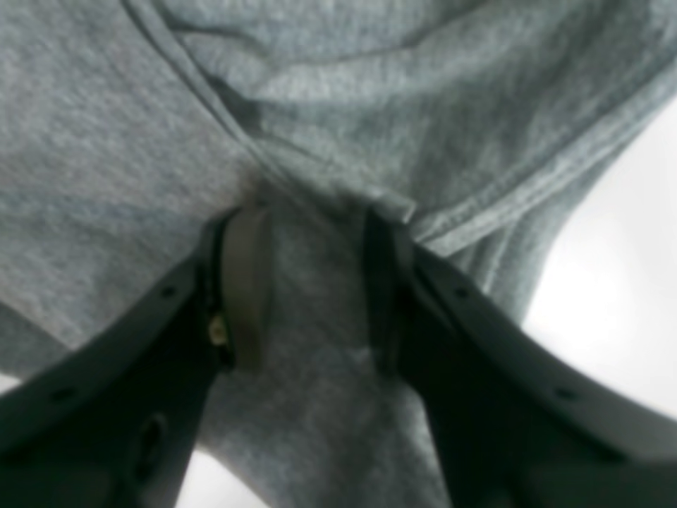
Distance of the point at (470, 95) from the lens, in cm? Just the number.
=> 10.2
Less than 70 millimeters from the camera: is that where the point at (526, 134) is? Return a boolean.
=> False
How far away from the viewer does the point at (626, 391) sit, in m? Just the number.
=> 0.129
